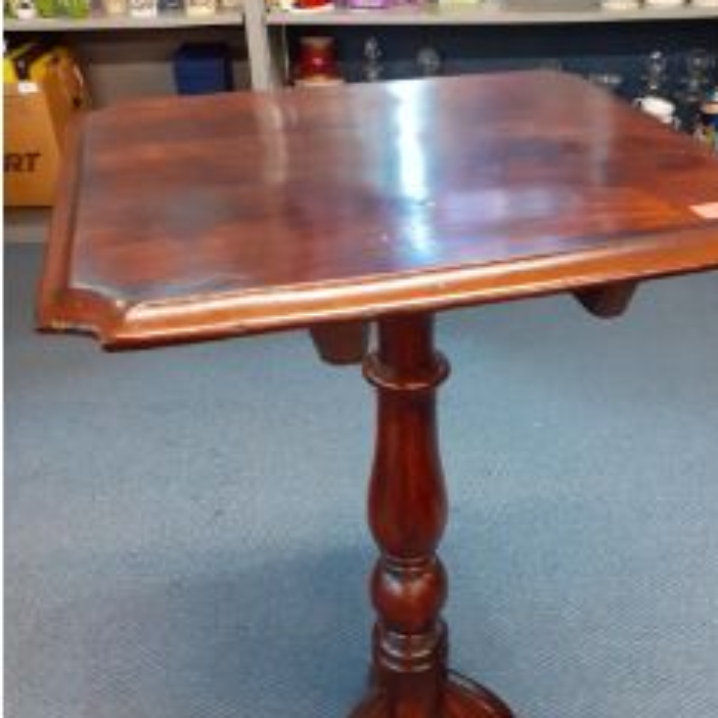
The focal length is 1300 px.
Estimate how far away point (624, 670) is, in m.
1.48
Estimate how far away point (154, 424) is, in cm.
187.3
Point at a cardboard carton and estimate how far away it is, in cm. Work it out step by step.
Location: (38, 127)
Opposite edges: (19, 207), (59, 50)
Apparent size = sqrt((59 - 19)**2 + (207 - 50)**2) = 162 px
Actual size ~ 28.0 cm
Distance from the camera = focal length * actual size / apparent size = 1300 * 28.0 / 162 = 224.7 cm
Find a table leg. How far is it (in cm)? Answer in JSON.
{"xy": [412, 658], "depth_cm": 121.8}
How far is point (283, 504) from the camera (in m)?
1.72
